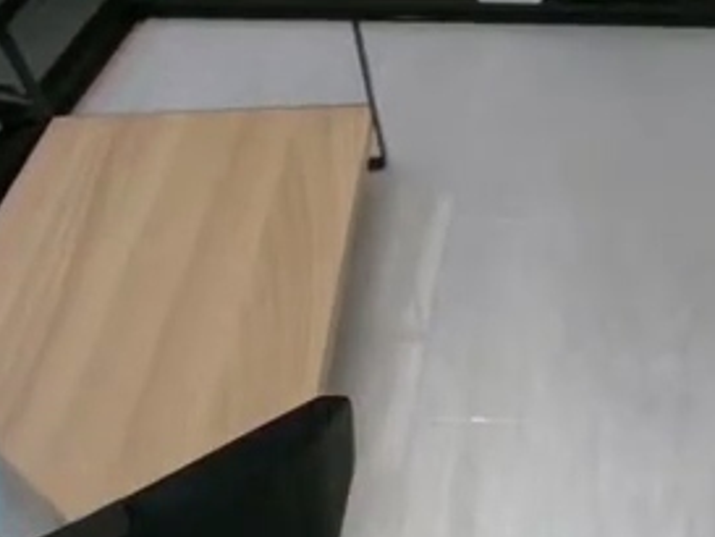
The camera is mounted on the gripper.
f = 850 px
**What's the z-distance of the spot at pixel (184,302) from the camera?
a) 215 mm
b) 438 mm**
b

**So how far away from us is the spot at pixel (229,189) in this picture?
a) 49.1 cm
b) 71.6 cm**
a

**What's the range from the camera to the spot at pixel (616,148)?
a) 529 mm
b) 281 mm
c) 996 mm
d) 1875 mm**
a

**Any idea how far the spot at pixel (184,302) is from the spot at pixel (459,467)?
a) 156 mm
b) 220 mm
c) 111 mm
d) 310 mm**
a

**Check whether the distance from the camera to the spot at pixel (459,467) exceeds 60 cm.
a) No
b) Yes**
a

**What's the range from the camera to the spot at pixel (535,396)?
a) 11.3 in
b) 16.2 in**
b

